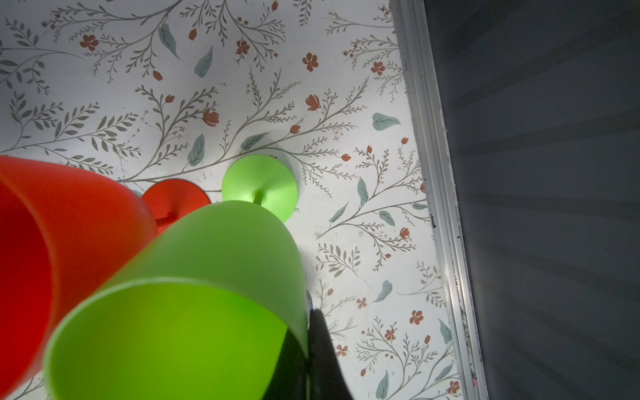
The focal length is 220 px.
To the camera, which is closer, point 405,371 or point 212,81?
point 212,81

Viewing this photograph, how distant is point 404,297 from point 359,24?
11.38 inches

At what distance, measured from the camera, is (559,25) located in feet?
0.558

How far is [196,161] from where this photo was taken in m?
0.229

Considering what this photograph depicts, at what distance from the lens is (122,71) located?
0.715 ft

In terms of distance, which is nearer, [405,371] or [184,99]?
[184,99]

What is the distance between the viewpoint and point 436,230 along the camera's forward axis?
0.290 metres

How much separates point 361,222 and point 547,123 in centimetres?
17.8

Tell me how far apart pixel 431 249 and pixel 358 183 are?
0.113 metres

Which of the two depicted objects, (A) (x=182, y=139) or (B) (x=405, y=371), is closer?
(A) (x=182, y=139)

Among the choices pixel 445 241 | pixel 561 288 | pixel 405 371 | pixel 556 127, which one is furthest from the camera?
pixel 445 241

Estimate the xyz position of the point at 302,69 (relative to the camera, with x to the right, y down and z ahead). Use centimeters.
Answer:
(-0.6, -12.4, 23.7)

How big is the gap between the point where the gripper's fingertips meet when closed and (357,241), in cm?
16.5

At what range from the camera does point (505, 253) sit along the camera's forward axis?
0.255 metres

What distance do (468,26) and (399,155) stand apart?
148mm

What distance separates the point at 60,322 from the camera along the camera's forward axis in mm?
67

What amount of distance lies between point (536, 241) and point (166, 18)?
41.7cm

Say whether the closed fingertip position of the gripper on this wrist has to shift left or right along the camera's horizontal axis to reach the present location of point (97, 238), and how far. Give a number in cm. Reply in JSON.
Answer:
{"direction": "left", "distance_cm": 7.9}

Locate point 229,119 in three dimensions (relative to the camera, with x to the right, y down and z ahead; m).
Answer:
(-0.080, -0.072, 0.231)

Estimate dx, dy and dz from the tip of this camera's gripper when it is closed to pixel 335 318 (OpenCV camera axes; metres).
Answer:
(0.032, 0.079, 0.155)

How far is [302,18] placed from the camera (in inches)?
9.24

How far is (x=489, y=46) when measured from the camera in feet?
0.736

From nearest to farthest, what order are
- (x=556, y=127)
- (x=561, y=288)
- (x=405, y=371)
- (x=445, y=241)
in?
1. (x=556, y=127)
2. (x=561, y=288)
3. (x=405, y=371)
4. (x=445, y=241)

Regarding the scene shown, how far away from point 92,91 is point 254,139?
0.158m

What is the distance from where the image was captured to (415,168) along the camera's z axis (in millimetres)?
252

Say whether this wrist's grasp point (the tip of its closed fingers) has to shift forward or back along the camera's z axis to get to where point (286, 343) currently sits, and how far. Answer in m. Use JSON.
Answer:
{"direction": "back", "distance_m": 0.021}

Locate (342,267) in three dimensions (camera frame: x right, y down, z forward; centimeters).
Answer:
(3.8, 7.5, 24.8)
